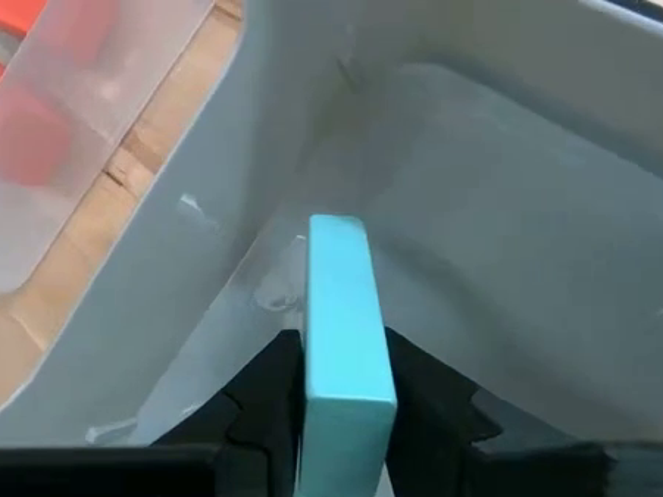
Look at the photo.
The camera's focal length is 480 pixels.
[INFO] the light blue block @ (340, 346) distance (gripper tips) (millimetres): 24
